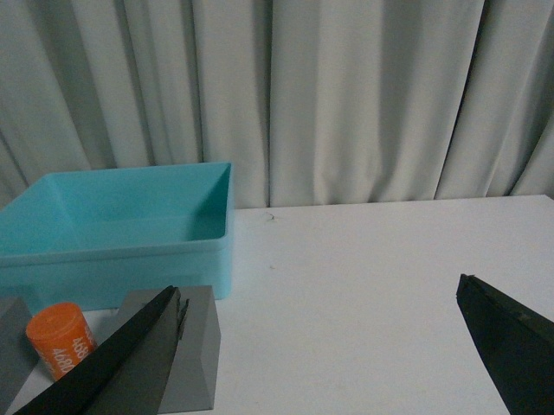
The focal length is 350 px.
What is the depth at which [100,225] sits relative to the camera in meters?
0.616

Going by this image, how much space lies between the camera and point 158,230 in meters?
0.593

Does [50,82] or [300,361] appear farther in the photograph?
[50,82]

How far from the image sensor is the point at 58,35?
1.602 feet

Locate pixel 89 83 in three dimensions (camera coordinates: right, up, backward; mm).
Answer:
(-288, 196, -523)

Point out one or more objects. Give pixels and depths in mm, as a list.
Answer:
- box (122, 228): 602 mm
- square-recess cube (195, 354): 289 mm
- cylinder (61, 340): 312 mm

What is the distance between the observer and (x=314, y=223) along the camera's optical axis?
0.605m

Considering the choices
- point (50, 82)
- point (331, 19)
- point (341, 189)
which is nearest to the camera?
point (331, 19)

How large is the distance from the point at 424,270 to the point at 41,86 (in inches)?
24.57

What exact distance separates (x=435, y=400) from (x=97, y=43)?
0.596 metres

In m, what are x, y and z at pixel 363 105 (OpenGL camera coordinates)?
(0.137, 0.170, -0.552)

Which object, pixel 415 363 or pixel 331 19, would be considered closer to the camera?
pixel 415 363

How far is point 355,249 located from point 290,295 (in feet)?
0.465

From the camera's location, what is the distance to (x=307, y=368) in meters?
0.368

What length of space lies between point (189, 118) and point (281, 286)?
11.85 inches

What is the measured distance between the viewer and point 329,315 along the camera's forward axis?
43.0cm

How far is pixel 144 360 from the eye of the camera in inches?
3.05

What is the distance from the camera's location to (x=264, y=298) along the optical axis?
45.8cm
